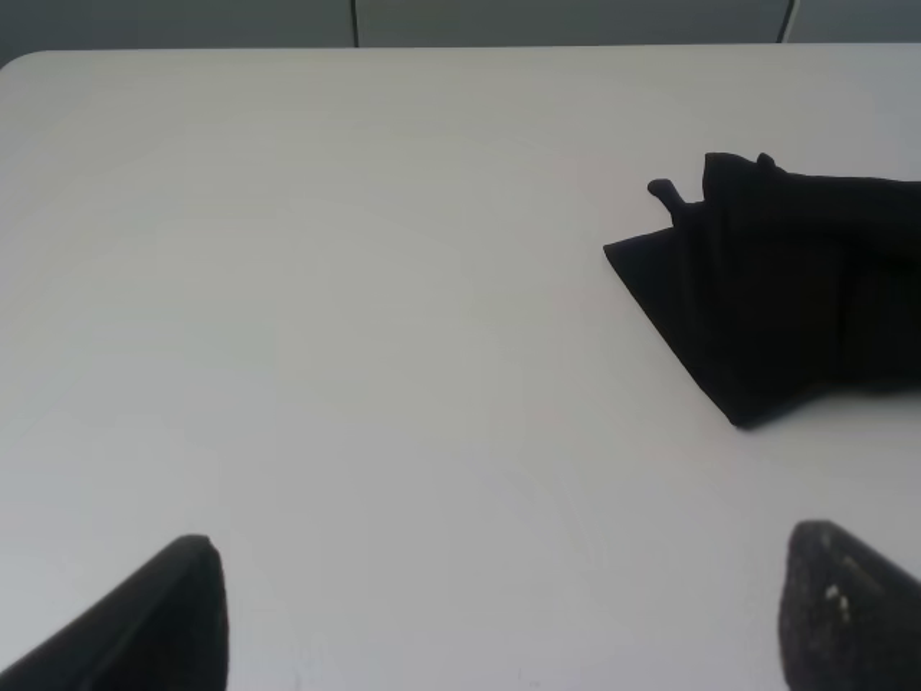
distance from camera to the black cloth at pixel [782, 284] - 0.467m
TCP lateral offset to the black cloth at pixel [782, 284] - right by 0.165m
